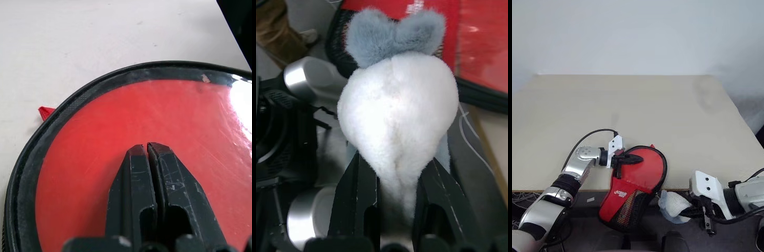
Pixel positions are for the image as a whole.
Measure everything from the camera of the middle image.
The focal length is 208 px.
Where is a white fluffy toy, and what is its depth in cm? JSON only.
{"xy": [400, 113], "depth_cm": 6.3}
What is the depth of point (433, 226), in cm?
6.3
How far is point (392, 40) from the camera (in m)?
0.07
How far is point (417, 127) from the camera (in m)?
0.06
